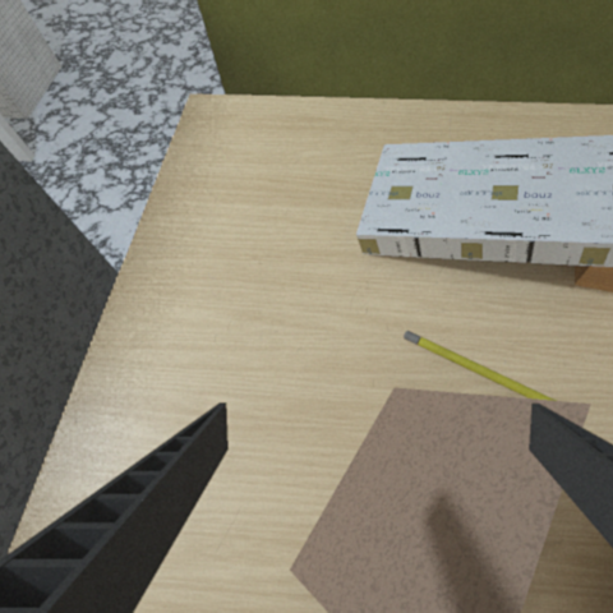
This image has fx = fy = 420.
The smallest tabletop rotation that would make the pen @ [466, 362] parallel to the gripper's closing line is 29 deg.
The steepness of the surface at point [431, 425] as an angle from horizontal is 53 deg.
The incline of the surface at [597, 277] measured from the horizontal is 90 deg.
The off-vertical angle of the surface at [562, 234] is 76 deg.
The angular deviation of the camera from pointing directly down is 30 deg.
